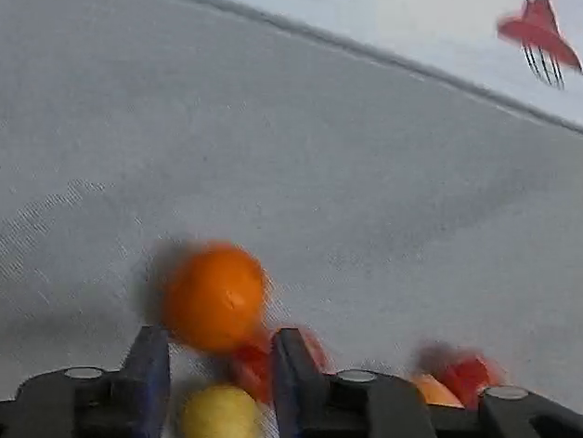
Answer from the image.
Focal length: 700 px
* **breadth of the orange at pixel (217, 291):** 0.03 meters
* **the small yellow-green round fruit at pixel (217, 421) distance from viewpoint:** 0.21 meters
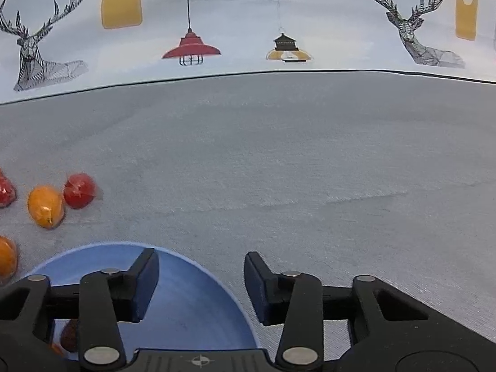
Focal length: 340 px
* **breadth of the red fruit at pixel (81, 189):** 0.03 meters
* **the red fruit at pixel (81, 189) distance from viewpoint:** 0.30 meters
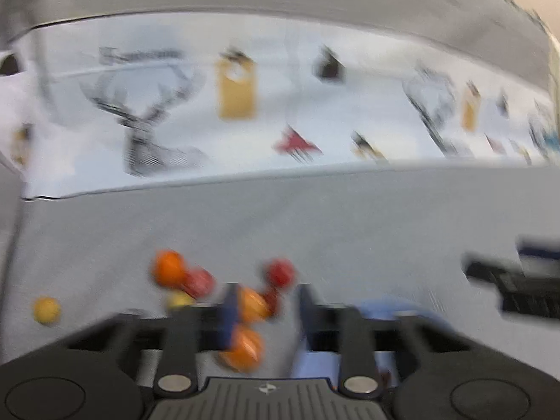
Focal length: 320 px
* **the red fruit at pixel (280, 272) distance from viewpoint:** 0.33 meters
